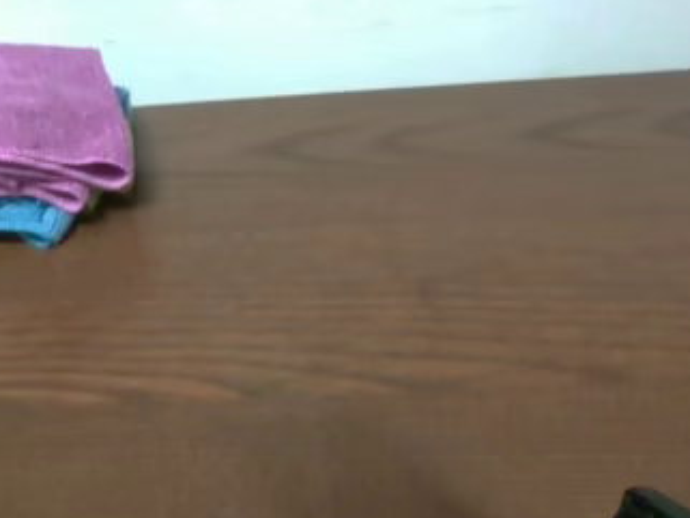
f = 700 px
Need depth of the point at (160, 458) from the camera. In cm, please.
29.7 centimeters

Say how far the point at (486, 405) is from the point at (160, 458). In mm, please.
147 millimeters

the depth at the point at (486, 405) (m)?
0.320 meters

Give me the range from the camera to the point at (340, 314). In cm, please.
37.3 centimeters

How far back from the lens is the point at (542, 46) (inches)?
24.7 inches

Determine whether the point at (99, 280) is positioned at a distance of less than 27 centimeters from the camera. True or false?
false

